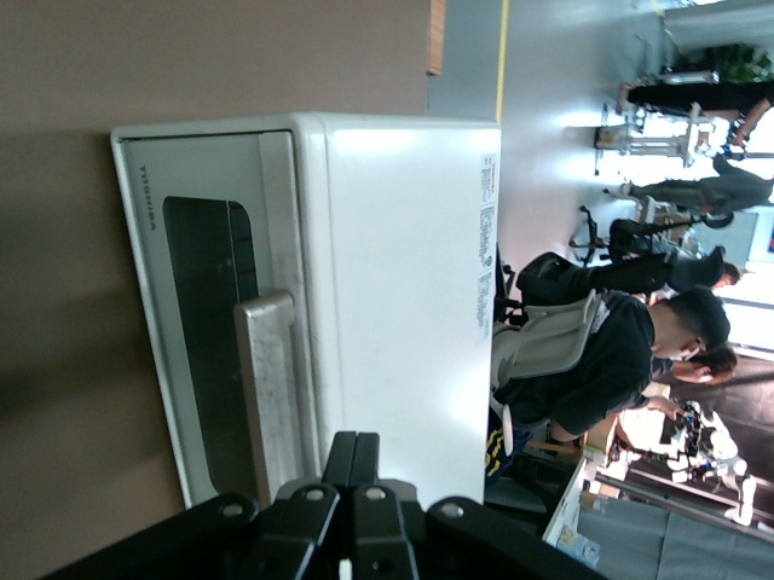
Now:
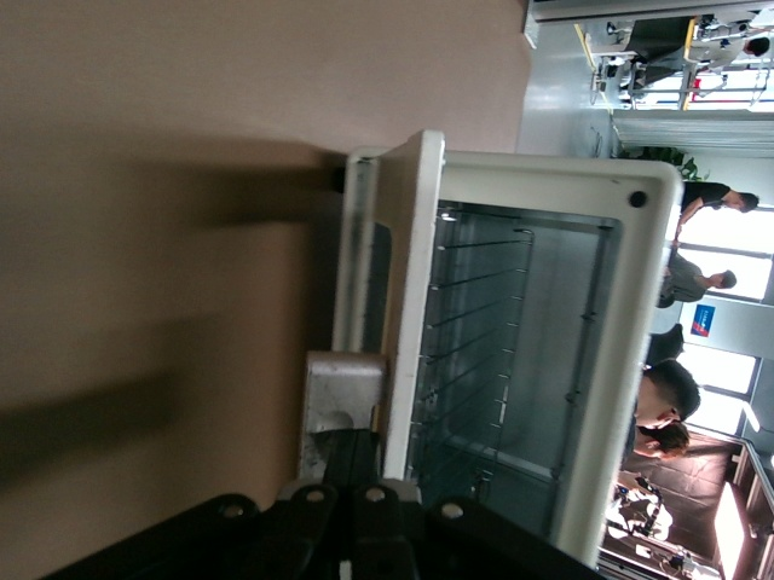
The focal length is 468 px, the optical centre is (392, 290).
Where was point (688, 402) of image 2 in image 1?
[715, 330]
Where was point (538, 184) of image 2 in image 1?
[223, 150]
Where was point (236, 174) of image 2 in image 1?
out of view
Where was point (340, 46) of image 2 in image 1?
[102, 28]
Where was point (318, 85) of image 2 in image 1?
[81, 72]
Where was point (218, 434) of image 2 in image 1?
[39, 402]
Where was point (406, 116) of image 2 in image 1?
[231, 82]
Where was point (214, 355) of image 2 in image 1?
[11, 336]
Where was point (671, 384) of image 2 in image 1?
[695, 313]
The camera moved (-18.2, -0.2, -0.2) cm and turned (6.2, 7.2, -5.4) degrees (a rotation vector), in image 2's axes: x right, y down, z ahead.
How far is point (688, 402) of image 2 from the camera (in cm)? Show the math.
Same point in image 1: (715, 330)
Lens distortion: small
Without the rotation = (715, 330) rotated by (-6.2, -7.2, 5.4) degrees = (632, 403)
Disparity in x = 632 - 688 = -56 px
Pixels from centre = 632 - 392 = 240 px
Depth = (focal length × move right - pixels from centre × move ahead) / disparity = (468 × (-18.2) - 240 × (-0.2)) / (-56) = (-8517.6 - (-48)) / (-56) = -8469.6 / (-56) = 151.2 cm
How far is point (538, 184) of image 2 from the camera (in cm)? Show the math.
Same point in image 1: (223, 150)
Lens distortion: small
Without the rotation = (223, 150) rotated by (-6.2, -7.2, 5.4) degrees = (171, 179)
Disparity in x = 171 - 538 = -367 px
Pixels from centre = 171 - 392 = -221 px
Depth = (focal length × move right - pixels from centre × move ahead) / disparity = (468 × (-18.2) - (-221) × (-0.2)) / (-367) = (-8517.6 - 44.2) / (-367) = -8561.8 / (-367) = 23.3 cm
